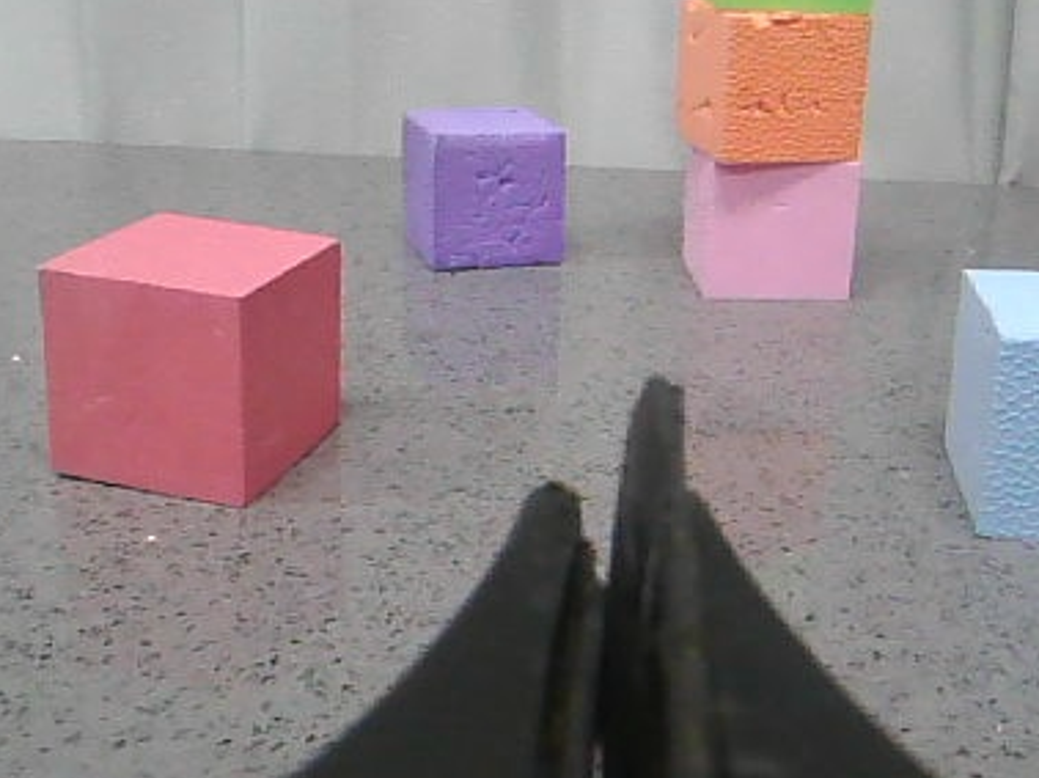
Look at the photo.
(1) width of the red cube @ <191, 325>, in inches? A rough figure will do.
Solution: 3in
